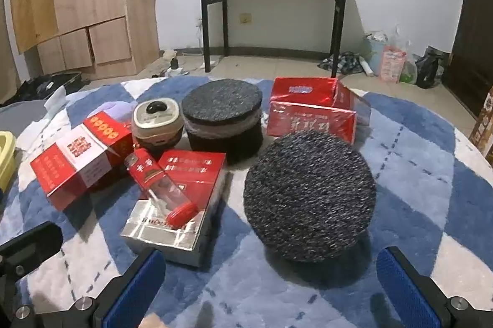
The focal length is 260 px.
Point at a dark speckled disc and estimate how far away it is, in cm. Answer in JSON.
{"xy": [309, 194], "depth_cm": 13.6}
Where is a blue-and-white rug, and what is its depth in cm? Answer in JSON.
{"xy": [414, 157], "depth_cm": 23.7}
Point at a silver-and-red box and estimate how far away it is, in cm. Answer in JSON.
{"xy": [203, 173], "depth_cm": 20.1}
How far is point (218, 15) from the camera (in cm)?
162.1
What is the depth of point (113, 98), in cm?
35.1
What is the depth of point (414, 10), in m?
1.411
